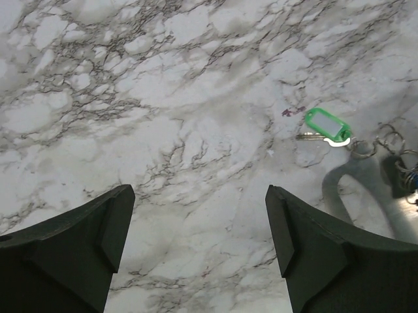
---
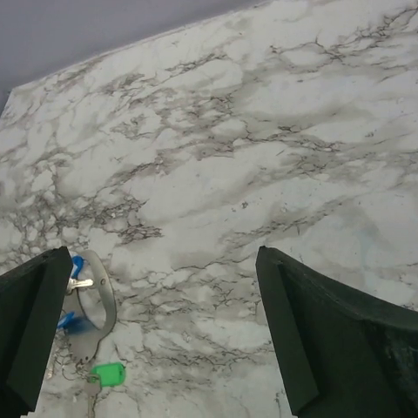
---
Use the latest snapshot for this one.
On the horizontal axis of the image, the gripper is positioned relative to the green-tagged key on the right.
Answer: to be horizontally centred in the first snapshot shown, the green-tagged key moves left.
